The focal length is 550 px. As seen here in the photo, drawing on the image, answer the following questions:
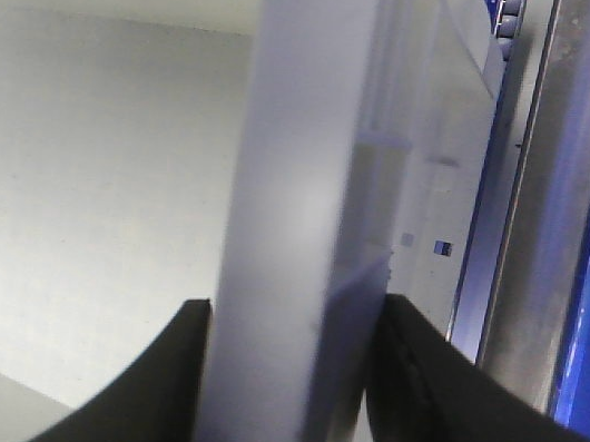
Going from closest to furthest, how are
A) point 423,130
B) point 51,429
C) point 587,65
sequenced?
point 51,429 → point 423,130 → point 587,65

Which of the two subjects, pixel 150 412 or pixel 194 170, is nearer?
pixel 150 412

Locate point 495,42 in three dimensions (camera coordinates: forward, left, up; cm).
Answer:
(22.1, -8.1, 7.2)

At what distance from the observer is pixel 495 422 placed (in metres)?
0.073

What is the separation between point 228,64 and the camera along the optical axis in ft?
1.075

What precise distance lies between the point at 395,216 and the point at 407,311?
2.0 cm

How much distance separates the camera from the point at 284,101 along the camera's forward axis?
0.078m

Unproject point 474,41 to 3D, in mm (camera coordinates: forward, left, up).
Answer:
(174, -57, 57)

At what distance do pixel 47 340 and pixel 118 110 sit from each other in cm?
16.6

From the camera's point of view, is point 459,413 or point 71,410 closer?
point 459,413

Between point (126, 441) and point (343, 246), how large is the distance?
1.50 inches

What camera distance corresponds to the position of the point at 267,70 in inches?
3.04

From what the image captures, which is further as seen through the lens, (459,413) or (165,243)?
(165,243)

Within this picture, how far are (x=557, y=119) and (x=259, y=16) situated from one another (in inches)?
10.32

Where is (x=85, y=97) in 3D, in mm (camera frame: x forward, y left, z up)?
(364, 139, 82)

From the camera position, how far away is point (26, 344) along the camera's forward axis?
39.8 centimetres

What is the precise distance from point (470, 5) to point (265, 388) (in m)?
0.120

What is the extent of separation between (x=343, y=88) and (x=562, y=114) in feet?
0.844

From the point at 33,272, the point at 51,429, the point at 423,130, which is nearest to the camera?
the point at 51,429

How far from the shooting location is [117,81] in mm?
355

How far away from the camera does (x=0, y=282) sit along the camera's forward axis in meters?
0.388

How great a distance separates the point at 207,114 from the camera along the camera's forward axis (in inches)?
13.21

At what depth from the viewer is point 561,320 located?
29.4 centimetres
